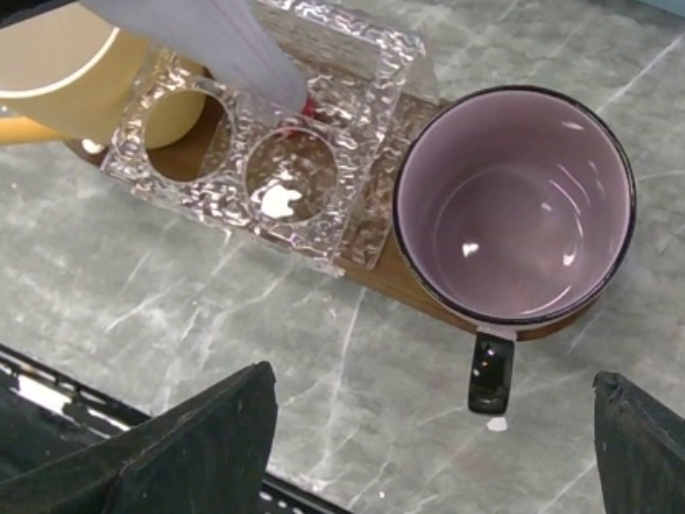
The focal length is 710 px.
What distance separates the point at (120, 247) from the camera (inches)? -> Around 16.1 inches.
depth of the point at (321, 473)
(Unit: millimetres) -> Roughly 369 millimetres from the viewpoint.
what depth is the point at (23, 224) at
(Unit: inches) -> It's 16.7 inches away.
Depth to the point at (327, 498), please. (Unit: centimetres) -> The depth is 36.7 centimetres.
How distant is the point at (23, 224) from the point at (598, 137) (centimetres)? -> roughly 31.7 centimetres
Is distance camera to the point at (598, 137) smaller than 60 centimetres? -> yes
